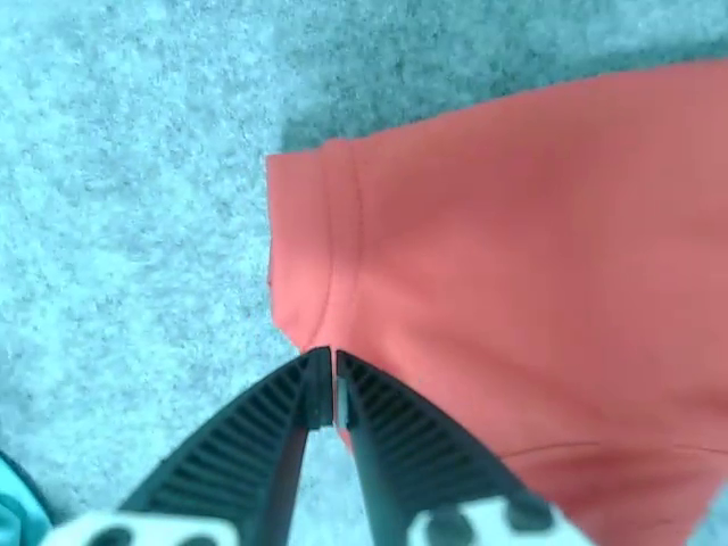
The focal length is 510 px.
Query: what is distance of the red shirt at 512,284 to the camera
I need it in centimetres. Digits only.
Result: 16.9
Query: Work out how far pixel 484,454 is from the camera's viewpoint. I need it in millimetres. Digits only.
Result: 91
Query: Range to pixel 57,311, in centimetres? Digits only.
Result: 18.9
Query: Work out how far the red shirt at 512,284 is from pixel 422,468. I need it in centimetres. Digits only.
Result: 9.4
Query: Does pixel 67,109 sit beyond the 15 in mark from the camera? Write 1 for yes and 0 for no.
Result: 0
